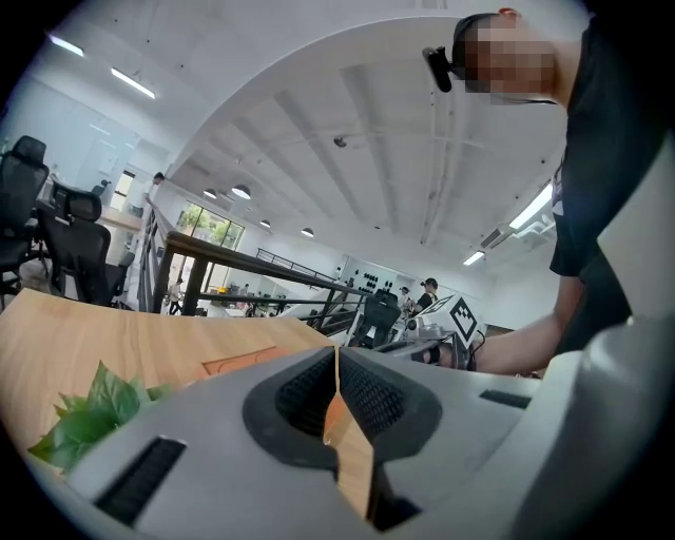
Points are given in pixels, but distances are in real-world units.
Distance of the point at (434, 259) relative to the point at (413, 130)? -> ~14.6 feet
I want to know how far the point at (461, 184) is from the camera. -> ~7.8 feet
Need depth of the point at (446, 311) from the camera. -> ~0.6 feet
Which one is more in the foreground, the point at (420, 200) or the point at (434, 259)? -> The point at (420, 200)
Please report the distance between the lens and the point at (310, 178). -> ~15.1 feet
